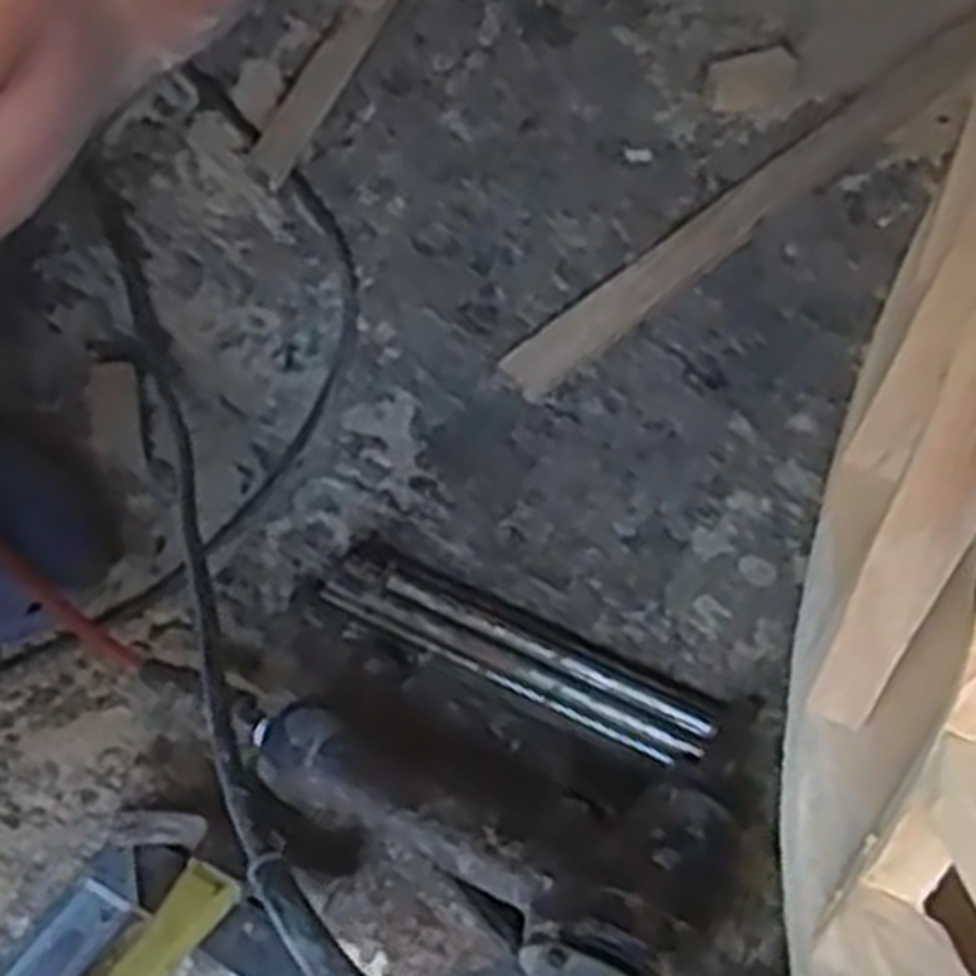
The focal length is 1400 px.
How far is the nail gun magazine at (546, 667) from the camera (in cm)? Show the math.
Edges: (330, 565), (709, 746)
Real size ≈ 19.1 cm
Apparent size = √((709 − 330)² + (746 − 565)²) = 420 px
Depth = focal length × real size ÷ apparent size = 1400 × 19.1 ÷ 420 = 63.7 cm
